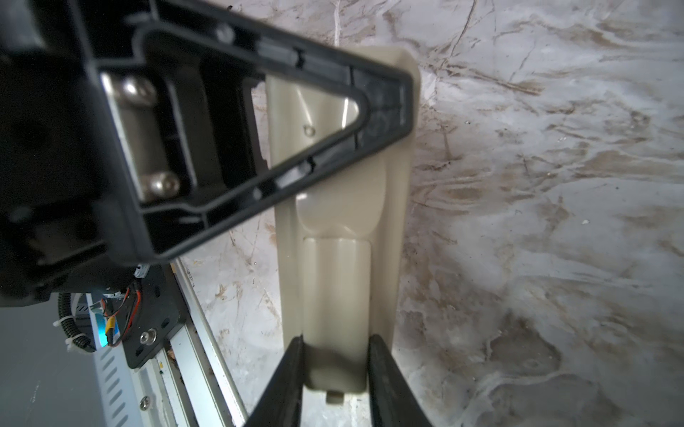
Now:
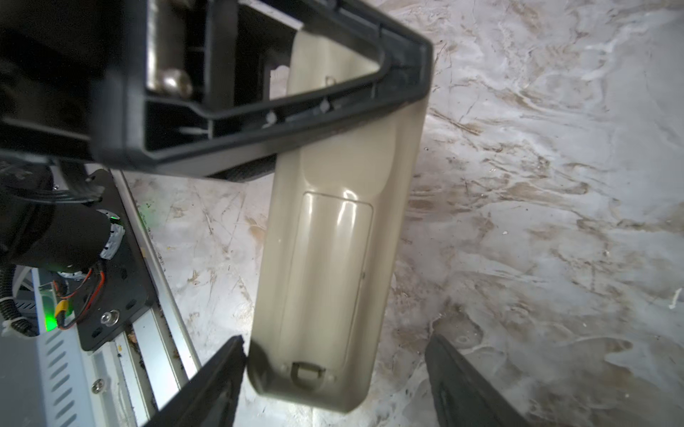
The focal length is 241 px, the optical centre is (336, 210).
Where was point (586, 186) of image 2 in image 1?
out of view
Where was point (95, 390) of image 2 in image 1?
[143, 407]
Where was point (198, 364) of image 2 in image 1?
[233, 382]
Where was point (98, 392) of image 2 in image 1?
[145, 409]
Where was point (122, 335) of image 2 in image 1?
[162, 352]
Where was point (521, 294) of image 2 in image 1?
[614, 305]
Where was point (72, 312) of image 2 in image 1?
[117, 330]
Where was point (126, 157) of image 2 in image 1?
moved
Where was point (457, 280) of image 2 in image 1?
[520, 287]
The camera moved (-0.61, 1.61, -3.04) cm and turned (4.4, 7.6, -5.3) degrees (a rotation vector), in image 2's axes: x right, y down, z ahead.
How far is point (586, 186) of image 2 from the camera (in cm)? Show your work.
In image 1: out of view, so can't triangulate
Estimated depth ≈ 21.1 cm
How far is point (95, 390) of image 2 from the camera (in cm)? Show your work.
In image 1: (143, 407)
Lens distortion: small, but non-square pixels can throw off triangulation
Estimated depth ≈ 20.3 cm
